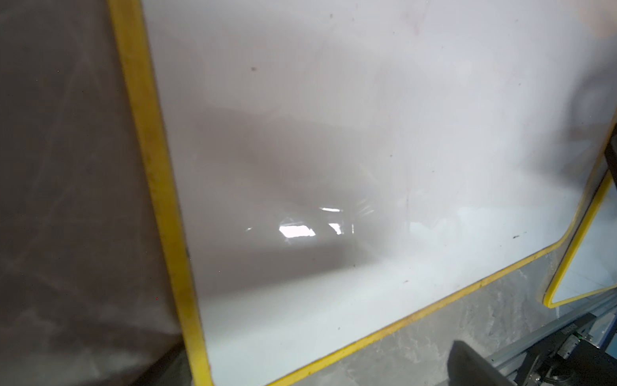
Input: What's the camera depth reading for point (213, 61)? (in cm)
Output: 6.6
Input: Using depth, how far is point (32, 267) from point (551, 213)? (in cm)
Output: 26.6
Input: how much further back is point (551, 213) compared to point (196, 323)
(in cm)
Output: 9.5
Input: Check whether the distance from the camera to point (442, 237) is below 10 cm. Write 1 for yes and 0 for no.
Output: 0
